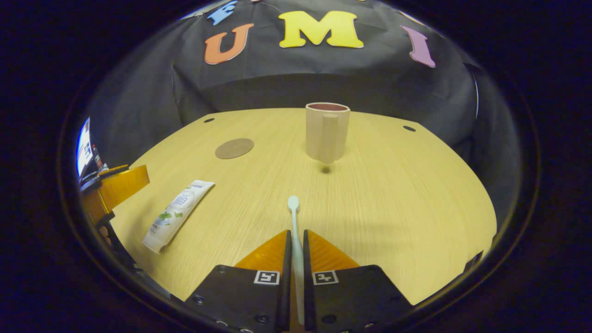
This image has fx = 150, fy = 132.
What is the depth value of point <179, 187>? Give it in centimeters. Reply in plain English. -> The camera is separated from point <179, 187> by 21.5 centimeters.
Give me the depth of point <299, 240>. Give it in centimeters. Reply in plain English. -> The depth of point <299, 240> is 13.8 centimeters.
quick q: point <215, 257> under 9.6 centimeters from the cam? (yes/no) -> no
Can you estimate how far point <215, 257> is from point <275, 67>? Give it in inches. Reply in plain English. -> Measured point to point, point <275, 67> and point <215, 257> are 27.8 inches apart.
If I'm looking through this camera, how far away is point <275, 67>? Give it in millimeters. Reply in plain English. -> Seen from the camera, point <275, 67> lies at a depth of 480 millimeters.
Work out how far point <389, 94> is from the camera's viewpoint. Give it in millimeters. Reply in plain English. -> The distance from the camera to point <389, 94> is 462 millimeters.
